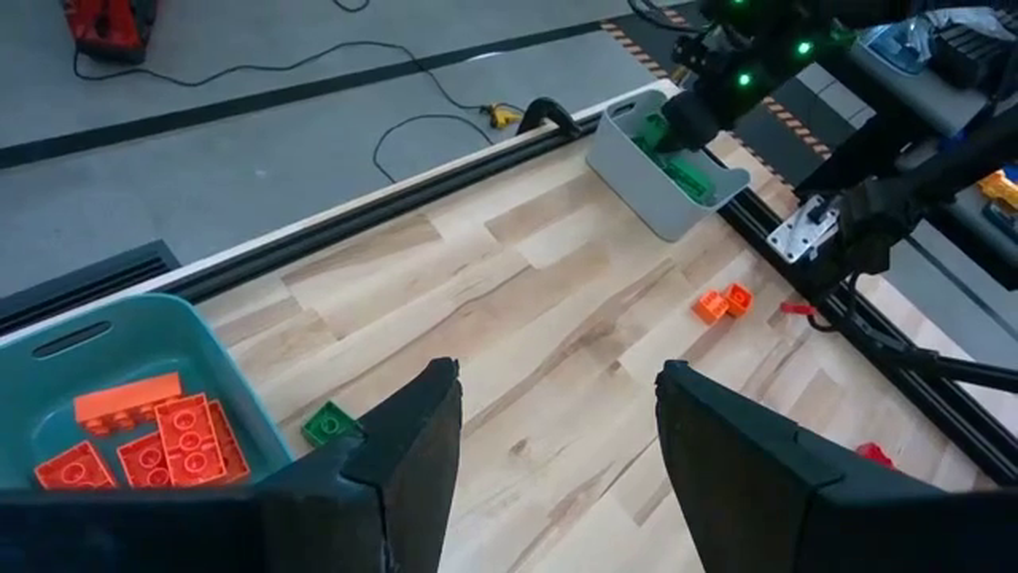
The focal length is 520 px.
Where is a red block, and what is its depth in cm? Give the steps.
Position in the image: (196, 463)
Edges: (164, 448), (213, 435)
Span in pixels = sqrt((213 - 164)**2 + (448 - 435)**2) = 51 px
Real span ~ 3.4 cm
Distance = focal length * real span / span in pixels = 520 * 3.4 / 51 = 34.7 cm
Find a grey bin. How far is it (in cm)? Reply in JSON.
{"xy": [670, 212], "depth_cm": 66.0}
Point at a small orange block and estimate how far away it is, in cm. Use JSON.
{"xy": [711, 304], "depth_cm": 63.2}
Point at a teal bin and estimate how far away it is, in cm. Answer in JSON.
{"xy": [143, 336], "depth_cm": 39.4}
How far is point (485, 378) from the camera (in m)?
0.509
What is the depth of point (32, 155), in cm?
135.4
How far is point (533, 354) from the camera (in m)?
0.540
